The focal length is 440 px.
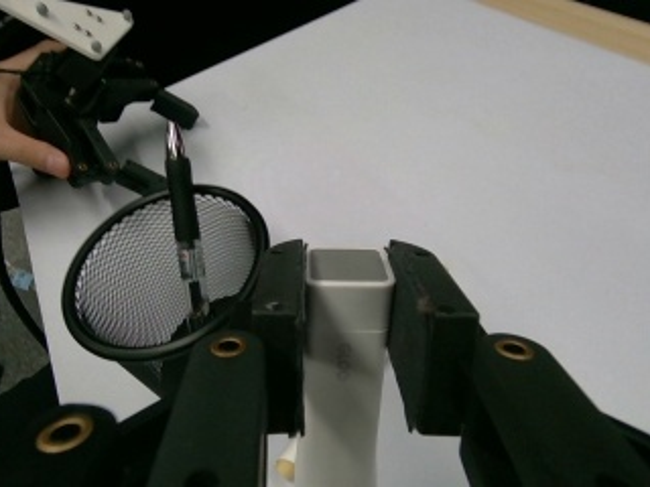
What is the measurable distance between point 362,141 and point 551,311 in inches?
7.68

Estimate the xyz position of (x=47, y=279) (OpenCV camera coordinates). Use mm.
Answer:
(-207, 27, 318)

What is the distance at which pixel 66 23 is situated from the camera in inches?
10.96

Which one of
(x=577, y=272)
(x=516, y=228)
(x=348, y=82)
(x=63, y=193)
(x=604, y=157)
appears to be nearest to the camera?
(x=577, y=272)

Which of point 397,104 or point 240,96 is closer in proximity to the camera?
point 397,104

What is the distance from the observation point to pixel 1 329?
3.707 ft

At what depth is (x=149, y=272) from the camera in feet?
0.75

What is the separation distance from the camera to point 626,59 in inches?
15.34

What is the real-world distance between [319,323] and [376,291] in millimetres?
14

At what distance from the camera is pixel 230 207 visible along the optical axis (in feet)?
0.67

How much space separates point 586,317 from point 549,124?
0.17 m

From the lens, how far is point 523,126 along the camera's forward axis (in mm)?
353

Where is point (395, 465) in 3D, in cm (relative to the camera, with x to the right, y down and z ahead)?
(3.3, 10.6, 21.2)

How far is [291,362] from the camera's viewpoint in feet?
0.24

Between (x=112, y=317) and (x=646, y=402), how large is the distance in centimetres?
25.6

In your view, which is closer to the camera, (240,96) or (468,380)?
(468,380)

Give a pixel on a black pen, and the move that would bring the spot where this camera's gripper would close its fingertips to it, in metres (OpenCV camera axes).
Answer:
(181,228), offset (-0.068, -0.013, 0.086)

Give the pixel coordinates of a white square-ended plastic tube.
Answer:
[344,305]

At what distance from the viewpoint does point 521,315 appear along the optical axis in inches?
9.91
